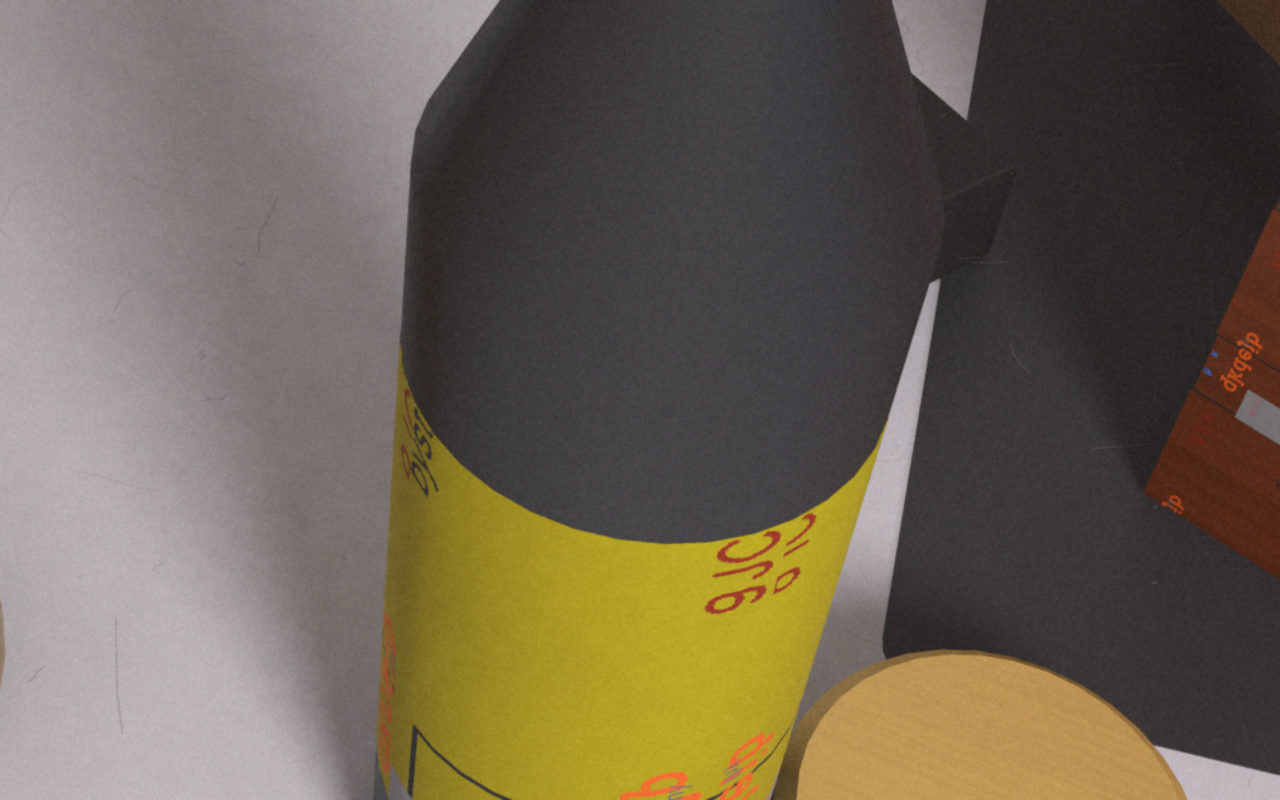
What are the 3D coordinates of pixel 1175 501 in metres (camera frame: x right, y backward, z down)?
(0.127, -0.531, 0.024)

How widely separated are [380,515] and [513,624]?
17.0cm

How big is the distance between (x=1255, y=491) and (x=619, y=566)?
0.782 feet

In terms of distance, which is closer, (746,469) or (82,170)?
(746,469)

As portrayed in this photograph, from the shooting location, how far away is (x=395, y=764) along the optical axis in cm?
40.1

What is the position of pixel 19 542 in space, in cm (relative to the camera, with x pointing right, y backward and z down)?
(-13.5, -48.9, 3.1)

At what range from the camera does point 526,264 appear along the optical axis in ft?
0.956

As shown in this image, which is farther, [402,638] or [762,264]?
[402,638]

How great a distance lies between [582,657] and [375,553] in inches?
6.52

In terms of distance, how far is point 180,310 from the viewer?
53.9 centimetres

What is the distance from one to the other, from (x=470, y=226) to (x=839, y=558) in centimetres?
9.2

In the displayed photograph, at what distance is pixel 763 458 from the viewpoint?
0.308m

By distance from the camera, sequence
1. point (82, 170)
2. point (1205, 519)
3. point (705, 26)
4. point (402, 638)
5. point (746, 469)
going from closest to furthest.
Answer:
point (705, 26) < point (746, 469) < point (402, 638) < point (1205, 519) < point (82, 170)

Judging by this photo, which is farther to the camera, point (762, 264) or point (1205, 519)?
point (1205, 519)

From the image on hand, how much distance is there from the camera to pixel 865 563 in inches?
20.20

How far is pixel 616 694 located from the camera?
0.347m

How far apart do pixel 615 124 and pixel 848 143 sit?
1.19 inches

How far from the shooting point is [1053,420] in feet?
1.802

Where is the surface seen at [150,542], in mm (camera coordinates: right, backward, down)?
(-108, -493, 31)

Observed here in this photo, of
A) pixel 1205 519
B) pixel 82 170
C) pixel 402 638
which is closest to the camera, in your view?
pixel 402 638

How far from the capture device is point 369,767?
18.18 inches

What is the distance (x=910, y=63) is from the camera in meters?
0.635

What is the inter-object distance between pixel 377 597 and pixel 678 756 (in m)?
0.143
